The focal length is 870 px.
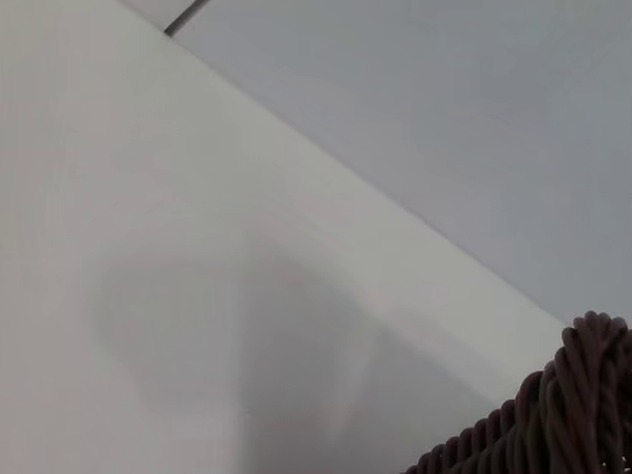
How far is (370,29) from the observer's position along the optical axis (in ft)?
1.18

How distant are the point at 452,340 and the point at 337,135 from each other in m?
0.11

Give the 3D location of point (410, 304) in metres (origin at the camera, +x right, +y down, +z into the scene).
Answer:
(0.044, 0.031, 0.400)

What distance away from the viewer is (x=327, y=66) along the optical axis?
374mm

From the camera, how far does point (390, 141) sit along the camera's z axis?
405mm

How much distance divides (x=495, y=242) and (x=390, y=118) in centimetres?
10.5

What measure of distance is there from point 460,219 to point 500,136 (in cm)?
5.7

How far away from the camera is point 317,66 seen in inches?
14.71

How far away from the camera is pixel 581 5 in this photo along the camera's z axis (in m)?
0.35

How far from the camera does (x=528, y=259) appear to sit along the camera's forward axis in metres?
0.47

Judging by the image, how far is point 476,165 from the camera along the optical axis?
1.373 feet

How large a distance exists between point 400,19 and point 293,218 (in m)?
0.09

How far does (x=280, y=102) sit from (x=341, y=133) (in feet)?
0.11

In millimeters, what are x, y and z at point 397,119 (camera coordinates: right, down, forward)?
(37, -53, 396)

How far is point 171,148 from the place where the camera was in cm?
33.1

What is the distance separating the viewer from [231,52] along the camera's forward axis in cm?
36.7

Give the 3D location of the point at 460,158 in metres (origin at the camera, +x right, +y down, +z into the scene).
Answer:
(0.069, -0.038, 0.414)

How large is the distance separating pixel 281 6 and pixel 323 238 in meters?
0.10

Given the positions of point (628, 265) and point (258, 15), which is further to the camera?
point (628, 265)
